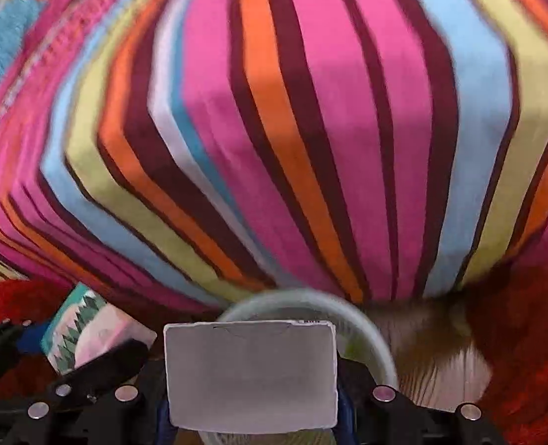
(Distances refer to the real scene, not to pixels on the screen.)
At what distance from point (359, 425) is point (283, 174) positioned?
12.9 centimetres

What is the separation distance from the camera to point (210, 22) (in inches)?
6.00

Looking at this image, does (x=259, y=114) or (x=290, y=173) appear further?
(x=290, y=173)

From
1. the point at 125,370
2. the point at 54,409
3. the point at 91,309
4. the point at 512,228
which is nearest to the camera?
the point at 54,409

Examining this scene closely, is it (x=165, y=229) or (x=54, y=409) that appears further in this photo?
(x=165, y=229)

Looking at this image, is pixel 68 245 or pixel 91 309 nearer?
pixel 91 309

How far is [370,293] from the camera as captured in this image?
33.5 centimetres

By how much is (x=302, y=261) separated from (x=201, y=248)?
3.28 inches

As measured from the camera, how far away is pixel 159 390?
0.074 metres

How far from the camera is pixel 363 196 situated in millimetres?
175

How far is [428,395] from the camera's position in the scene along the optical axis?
0.430 meters

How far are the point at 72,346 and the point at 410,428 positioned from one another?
159 mm

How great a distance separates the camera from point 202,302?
0.360 metres

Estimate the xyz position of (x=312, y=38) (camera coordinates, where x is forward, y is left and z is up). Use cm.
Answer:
(12.5, -1.9, 8.8)

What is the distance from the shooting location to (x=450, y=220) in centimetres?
18.4

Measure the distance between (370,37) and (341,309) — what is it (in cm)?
27.3

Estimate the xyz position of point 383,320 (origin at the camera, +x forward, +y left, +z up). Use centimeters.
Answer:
(51.3, -20.5, -17.4)

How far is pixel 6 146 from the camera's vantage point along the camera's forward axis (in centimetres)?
24.2

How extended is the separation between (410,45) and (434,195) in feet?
0.297

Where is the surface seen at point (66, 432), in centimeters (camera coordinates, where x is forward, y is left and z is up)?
(5.0, 5.3, -5.2)

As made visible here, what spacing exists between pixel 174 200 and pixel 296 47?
0.120 meters

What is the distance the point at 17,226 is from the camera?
0.226m

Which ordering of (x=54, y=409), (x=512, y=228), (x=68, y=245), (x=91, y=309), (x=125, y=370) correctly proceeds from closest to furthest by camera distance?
(x=54, y=409) < (x=125, y=370) < (x=91, y=309) < (x=512, y=228) < (x=68, y=245)
